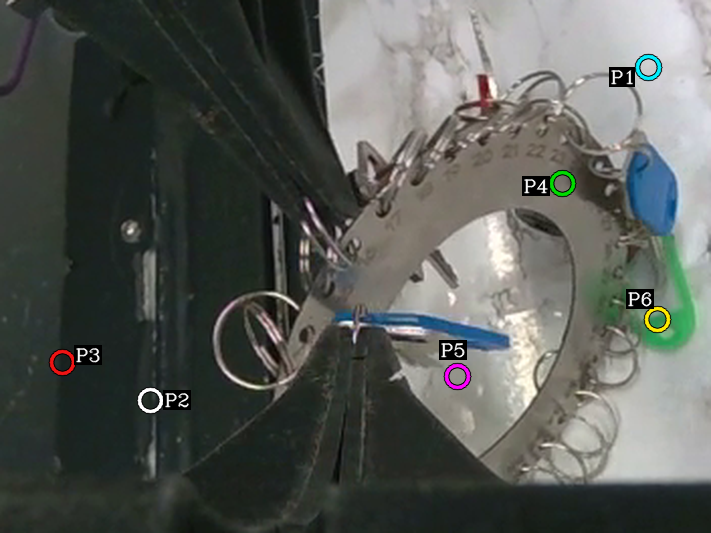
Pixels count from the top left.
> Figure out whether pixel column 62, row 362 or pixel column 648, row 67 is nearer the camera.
pixel column 648, row 67
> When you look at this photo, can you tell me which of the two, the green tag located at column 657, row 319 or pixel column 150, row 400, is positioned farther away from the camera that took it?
pixel column 150, row 400
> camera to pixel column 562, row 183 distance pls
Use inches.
8.2
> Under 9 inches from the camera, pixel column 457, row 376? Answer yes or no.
No
